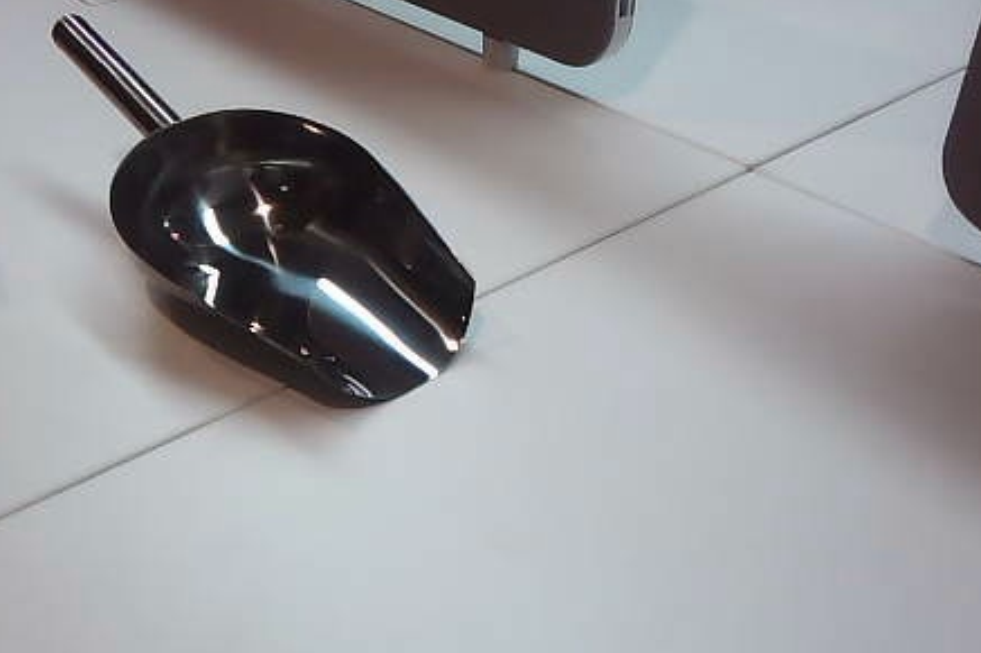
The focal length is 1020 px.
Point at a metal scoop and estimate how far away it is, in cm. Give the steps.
Pixel: (288, 254)
Endpoints: (188, 331), (293, 115)
Apparent size = √((293 - 188)² + (331 - 115)²) = 240 px
True size ≈ 11.4 cm
Distance from the camera = focal length · true size / apparent size = 1020 · 11.4 / 240 = 48.5 cm
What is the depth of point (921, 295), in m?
0.447
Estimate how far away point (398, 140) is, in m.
0.585
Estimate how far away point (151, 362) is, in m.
0.423
